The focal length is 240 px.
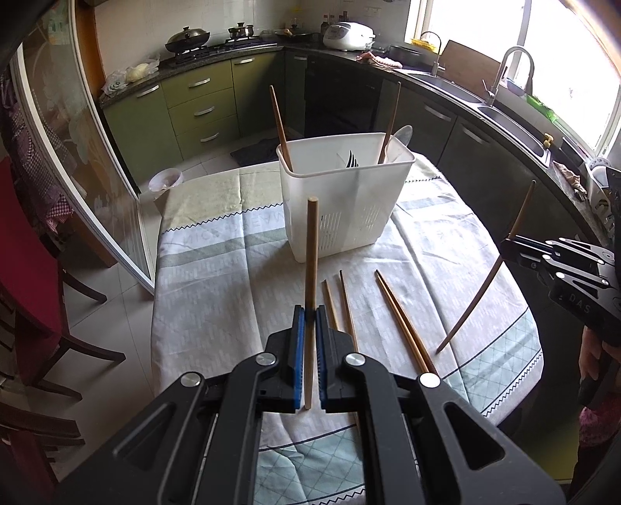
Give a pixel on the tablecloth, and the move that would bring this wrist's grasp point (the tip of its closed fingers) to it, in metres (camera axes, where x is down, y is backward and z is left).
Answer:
(446,233), offset (-0.072, -0.247, -0.247)

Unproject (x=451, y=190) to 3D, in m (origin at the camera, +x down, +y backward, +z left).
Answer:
(-0.142, -0.446, -0.316)

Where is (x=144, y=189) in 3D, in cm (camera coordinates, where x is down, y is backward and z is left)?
(-48.9, -143.5, 123.3)

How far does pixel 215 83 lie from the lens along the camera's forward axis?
117.4 cm

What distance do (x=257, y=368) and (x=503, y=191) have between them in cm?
99.5

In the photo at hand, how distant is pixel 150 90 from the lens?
92.9 centimetres

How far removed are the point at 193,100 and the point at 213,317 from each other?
153.1 centimetres

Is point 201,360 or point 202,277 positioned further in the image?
point 202,277

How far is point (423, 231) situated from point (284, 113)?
1733mm

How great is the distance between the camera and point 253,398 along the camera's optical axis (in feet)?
0.198

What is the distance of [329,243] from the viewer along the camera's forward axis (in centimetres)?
31.3

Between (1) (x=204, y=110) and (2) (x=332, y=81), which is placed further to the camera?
(1) (x=204, y=110)

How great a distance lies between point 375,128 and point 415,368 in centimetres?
115.2

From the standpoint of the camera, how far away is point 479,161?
695 mm

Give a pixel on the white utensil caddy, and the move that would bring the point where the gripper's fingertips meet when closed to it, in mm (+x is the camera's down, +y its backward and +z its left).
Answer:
(346,201), offset (-91, -118, -40)

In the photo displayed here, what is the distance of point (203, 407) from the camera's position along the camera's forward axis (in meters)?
0.060

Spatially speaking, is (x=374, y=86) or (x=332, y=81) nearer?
(x=374, y=86)

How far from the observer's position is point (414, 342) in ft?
0.886

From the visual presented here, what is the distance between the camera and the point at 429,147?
87.0cm

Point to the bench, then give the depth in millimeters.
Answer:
[217,279], 315 millimeters
